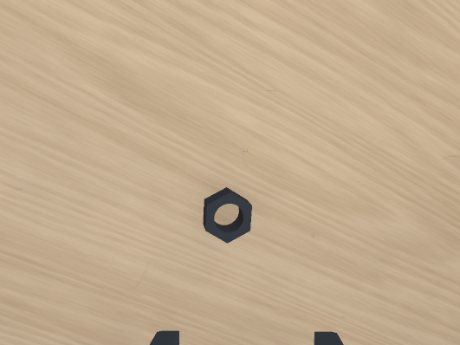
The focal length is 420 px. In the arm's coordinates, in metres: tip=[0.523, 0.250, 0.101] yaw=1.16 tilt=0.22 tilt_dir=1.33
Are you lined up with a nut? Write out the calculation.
Nut: pixel (233, 227)
Going straight down, the gripper lands at: (206, 230)
Offset right in the image: about 0.011 m
Offset up in the image: about 0.003 m
Image right, in the arm's axes = (cos(yaw), sin(yaw)) = (cos(1.16), sin(1.16)) = (0.399, 0.917)
Image up, in the arm's axes = (-sin(yaw), cos(yaw)) = (-0.917, 0.399)
Move = offset right * image right + offset up * image up = 0.011 * (0.399, 0.917) + 0.003 * (-0.917, 0.399) = (0.002, 0.011) m
New position = tip + move = (0.523, 0.250) + (0.002, 0.011) = (0.525, 0.261) m
Distance to move = sqrt(0.002^2 + 0.011^2) = 0.011 m
Lined up (within 0.02 m)? 0.011 < 0.02, so yes
